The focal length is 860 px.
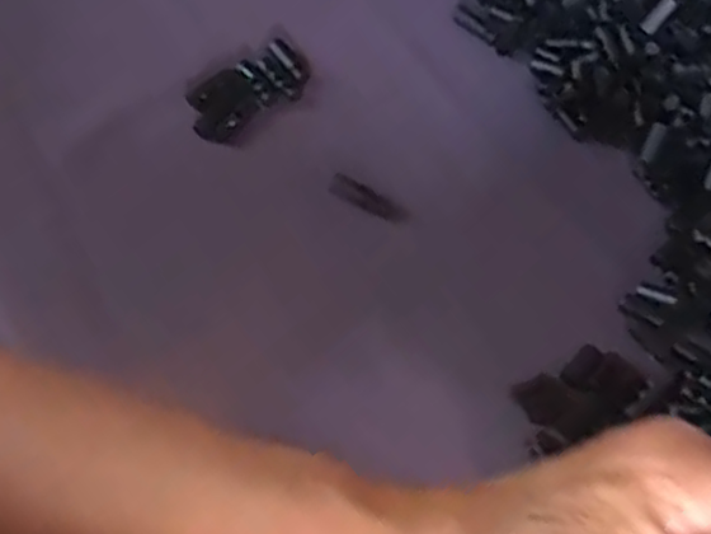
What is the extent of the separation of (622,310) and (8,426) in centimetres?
25.1

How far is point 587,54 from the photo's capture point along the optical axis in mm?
415

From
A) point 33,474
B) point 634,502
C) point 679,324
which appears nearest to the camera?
point 634,502

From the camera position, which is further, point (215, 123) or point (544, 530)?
point (215, 123)

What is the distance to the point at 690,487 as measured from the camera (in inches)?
8.15

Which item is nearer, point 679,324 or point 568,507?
point 568,507

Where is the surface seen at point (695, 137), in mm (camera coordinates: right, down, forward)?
(154, -58, 392)

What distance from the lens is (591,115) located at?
0.408 meters

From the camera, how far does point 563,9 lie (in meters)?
0.421

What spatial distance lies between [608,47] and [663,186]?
0.071 metres

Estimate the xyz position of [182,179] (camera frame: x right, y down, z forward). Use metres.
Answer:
(-0.082, -0.041, 0.403)

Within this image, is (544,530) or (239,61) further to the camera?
(239,61)

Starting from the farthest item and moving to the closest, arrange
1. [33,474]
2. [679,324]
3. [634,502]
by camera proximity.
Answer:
[679,324], [33,474], [634,502]

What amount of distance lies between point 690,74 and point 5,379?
1.030 feet

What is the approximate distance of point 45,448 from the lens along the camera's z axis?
0.262 meters

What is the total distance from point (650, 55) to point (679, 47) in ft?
0.043

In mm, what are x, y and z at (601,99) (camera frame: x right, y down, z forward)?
(116, -79, 407)

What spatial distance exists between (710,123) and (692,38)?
3.9 cm

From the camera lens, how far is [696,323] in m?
0.364

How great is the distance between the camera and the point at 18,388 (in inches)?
10.71

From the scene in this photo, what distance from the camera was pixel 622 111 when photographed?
410 millimetres

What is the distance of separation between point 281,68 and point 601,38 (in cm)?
15.2

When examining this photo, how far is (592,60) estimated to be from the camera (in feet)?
1.356
